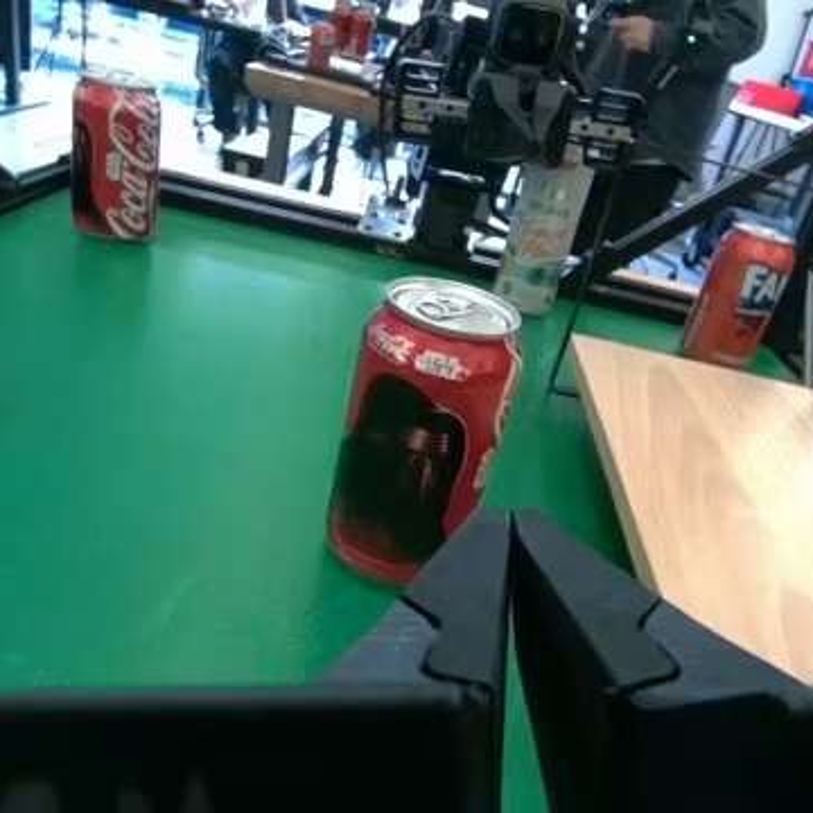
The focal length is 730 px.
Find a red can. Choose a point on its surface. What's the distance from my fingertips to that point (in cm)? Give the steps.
Where the fingertips would meet: at (505, 540), depth ≈ 11.0 cm
Red can: at (118, 105), depth ≈ 60.9 cm
Forward = object depth − fingertip depth = 60.9 − 11.0 = 49.9 cm
Right of the fingertips ≈ -27.7 cm
Down from the fingertips ≈ -27.7 cm
Straight-line distance = √(forward² + right² + down²) = √(49.9² + (-27.7)² + (-27.7)²) = 63.4 cm
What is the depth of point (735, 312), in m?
0.657
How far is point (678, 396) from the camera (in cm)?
44.8
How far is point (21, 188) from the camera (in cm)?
66.9
